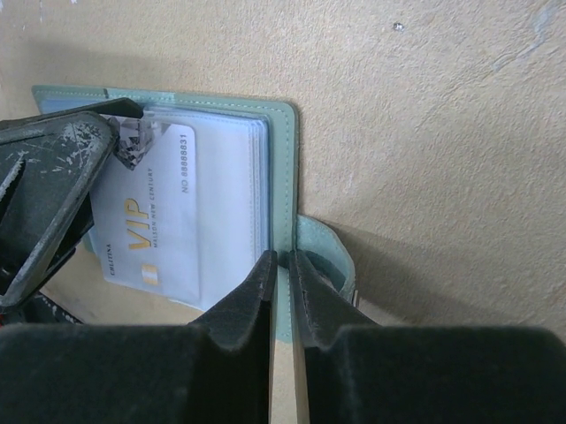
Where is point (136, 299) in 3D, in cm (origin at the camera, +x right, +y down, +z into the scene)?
(-9.2, 5.5, 24.1)

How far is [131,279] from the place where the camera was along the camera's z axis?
0.195 meters

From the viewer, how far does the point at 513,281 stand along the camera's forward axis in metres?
0.110

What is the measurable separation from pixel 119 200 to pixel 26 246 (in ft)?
0.134

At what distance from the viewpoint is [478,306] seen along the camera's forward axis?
0.118 metres

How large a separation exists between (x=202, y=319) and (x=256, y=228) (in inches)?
2.78

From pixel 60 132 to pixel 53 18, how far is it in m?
0.091

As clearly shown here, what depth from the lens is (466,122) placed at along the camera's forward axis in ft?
0.337

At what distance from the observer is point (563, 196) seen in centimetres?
9.6

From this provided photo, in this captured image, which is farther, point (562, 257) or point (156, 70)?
point (156, 70)

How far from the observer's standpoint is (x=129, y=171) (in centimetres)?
16.7

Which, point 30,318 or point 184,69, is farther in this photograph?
point 30,318

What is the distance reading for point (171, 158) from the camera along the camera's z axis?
0.157 m

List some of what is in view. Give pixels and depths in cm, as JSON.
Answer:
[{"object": "pale blue-white VIP card", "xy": [152, 212], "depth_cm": 17.1}]

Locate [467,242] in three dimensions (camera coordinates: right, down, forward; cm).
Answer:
(5.5, 0.9, 11.3)

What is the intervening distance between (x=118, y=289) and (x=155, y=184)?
119 millimetres

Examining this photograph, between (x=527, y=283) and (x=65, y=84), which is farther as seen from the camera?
(x=65, y=84)

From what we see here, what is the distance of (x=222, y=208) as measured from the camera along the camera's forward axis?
155 millimetres
